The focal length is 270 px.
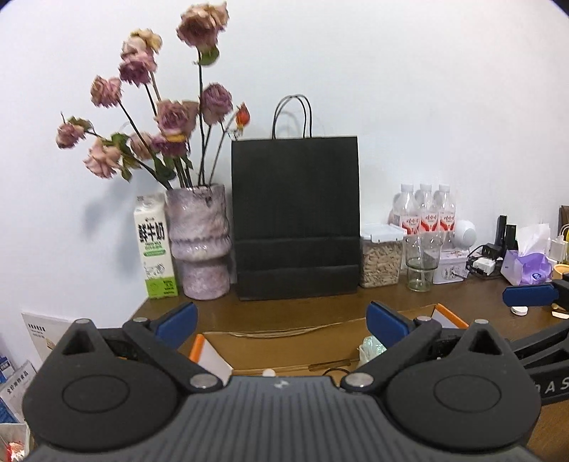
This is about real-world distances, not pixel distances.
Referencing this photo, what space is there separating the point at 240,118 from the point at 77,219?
595mm

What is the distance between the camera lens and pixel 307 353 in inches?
12.75

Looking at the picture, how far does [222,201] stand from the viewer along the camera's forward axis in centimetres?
53.6

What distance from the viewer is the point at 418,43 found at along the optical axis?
20.56 inches

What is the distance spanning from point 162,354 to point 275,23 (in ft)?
2.387

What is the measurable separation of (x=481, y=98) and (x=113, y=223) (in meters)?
1.141

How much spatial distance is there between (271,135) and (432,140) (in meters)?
0.428

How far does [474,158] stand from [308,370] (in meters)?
0.729

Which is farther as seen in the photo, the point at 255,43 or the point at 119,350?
the point at 255,43

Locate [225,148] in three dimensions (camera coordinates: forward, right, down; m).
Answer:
(0.577, -0.130, -0.206)

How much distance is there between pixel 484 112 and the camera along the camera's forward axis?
570 millimetres

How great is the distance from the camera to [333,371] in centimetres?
31.8

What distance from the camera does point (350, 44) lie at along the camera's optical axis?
529 mm

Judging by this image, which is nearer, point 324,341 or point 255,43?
point 324,341

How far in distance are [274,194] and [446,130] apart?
521 mm

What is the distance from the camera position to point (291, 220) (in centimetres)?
52.1

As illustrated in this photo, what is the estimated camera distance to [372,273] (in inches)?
21.98

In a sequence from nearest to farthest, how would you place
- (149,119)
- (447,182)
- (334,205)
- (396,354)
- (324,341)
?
1. (396,354)
2. (324,341)
3. (334,205)
4. (149,119)
5. (447,182)

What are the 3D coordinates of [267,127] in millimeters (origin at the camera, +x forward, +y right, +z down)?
(578, -34, -257)

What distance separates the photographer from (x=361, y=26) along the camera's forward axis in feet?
1.684

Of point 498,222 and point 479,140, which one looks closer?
point 479,140

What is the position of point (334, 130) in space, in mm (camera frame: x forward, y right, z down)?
(587, 125, -256)

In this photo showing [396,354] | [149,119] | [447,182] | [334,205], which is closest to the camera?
[396,354]
